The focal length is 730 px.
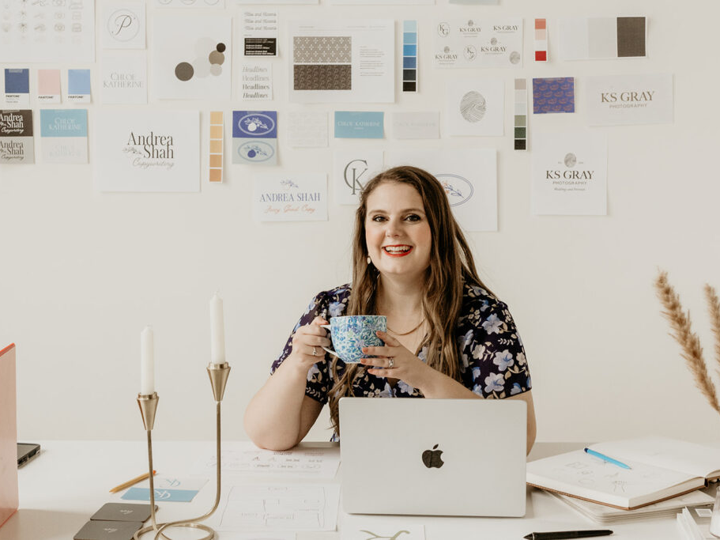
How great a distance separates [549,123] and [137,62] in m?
1.47

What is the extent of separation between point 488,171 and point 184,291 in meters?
1.17

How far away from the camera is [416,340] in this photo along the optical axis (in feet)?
6.12

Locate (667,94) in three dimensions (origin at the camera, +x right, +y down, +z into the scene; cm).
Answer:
(107, -61, 255)

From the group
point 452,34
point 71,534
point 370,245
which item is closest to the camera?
point 71,534

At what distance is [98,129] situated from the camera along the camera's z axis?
2.61 m

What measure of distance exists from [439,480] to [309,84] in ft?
5.69

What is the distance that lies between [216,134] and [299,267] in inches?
21.9

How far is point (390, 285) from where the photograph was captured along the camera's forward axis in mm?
1922

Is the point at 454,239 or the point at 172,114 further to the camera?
the point at 172,114

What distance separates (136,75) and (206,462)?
1.61 meters

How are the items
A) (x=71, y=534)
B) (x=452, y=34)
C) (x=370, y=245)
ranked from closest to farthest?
1. (x=71, y=534)
2. (x=370, y=245)
3. (x=452, y=34)

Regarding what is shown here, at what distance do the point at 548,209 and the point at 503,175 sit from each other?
0.64 feet

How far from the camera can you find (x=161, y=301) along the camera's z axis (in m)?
2.65

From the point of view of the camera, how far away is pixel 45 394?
2687 mm

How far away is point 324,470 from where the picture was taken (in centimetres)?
146

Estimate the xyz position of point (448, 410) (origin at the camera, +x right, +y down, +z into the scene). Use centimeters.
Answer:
(14, 23, 119)

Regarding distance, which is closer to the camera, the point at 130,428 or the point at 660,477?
the point at 660,477

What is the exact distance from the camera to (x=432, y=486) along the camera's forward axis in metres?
1.20

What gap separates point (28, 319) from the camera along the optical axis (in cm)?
267

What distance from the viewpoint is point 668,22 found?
8.33ft

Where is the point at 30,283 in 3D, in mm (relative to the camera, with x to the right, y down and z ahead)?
(-1199, 49, 2660)
